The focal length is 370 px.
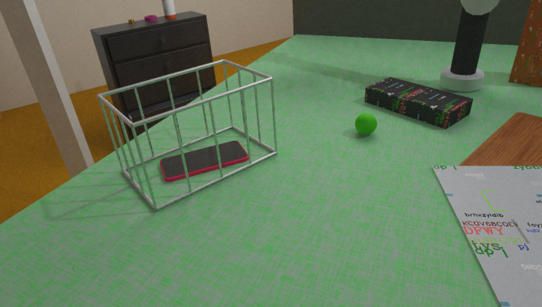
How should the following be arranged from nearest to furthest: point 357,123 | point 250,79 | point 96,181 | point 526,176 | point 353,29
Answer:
point 526,176
point 96,181
point 357,123
point 250,79
point 353,29

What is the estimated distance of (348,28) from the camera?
1.280m

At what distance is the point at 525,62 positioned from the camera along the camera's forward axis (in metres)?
0.819

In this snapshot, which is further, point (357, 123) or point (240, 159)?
point (357, 123)

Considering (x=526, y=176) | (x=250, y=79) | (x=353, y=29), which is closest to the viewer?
(x=526, y=176)

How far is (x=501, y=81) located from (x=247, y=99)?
600 mm

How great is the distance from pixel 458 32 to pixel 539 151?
1.080 ft

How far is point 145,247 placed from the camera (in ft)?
1.547

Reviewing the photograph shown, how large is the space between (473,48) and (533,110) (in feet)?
0.571

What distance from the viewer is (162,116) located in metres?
0.478

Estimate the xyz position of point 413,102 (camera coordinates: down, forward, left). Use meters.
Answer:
(-0.101, 0.717, -0.278)

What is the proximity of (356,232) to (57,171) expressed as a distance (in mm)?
1808

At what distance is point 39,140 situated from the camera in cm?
214.8

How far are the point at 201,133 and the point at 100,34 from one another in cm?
116.1

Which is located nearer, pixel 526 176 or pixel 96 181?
pixel 526 176

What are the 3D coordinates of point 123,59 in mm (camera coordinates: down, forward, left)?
(-431, 1689, 682)

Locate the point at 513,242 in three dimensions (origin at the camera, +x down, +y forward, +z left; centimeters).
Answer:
(10.5, 43.6, -28.8)

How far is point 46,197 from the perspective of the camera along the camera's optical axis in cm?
57.8

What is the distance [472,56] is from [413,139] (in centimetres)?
29.2

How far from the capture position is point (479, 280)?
1.301ft

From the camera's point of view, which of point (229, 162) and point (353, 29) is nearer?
point (229, 162)

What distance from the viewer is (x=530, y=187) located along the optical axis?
0.520 metres

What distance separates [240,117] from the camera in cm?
78.6
